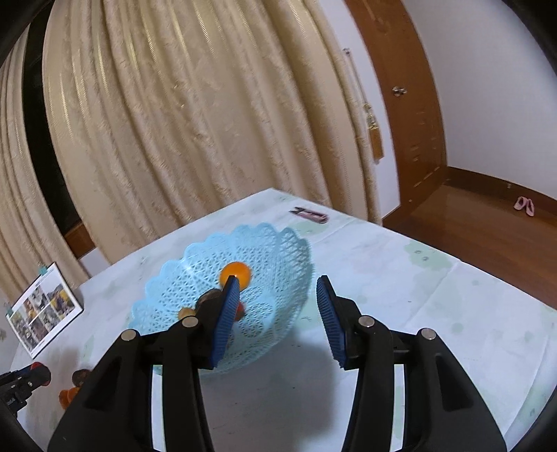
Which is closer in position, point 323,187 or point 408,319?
point 408,319

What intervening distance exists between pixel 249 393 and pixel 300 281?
117 mm

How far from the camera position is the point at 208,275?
28.1 centimetres

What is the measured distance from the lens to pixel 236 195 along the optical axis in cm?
73.9

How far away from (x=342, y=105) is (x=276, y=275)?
79.6 centimetres

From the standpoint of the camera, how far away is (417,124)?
48.32 inches

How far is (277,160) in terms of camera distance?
2.488ft

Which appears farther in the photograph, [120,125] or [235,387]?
[120,125]

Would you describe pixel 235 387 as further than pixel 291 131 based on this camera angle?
No

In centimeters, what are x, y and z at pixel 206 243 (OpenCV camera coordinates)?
(-9.8, 2.2, 29.1)

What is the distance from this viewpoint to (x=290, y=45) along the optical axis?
626 millimetres

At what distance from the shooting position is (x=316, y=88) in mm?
696

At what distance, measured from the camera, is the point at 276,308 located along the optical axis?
0.701 feet

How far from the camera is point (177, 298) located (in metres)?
0.249

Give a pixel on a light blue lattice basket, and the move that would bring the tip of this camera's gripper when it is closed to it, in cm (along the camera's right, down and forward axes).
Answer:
[278, 250], offset (0.2, -1.0, 12.6)

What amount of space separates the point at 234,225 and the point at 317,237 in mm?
199

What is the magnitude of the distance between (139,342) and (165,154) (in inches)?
29.05

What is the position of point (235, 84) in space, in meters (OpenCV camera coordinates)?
(-0.149, -0.520, 0.637)
